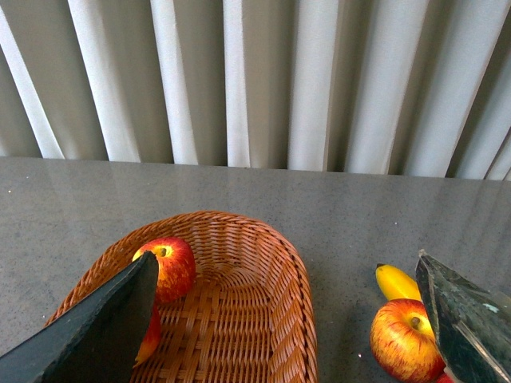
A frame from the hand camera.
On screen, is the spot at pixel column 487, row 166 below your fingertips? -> No.
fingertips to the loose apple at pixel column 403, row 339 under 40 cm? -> Yes.
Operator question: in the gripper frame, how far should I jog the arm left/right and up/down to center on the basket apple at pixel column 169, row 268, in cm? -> 9.9 cm to the left, then 16.5 cm down.
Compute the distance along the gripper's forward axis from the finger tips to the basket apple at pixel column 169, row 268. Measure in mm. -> 176 mm.
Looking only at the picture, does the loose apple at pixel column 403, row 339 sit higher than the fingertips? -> No.
